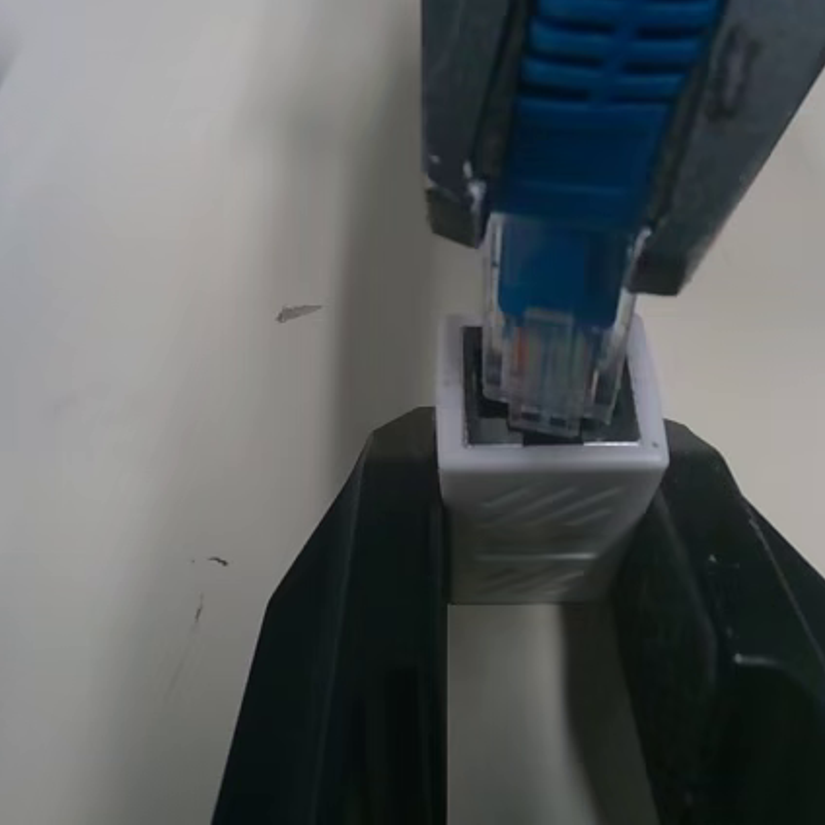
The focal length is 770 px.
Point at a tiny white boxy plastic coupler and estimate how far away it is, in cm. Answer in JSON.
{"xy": [551, 477], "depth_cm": 6.8}
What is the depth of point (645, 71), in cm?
5.2
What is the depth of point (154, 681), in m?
0.087
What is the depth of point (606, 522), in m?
0.073
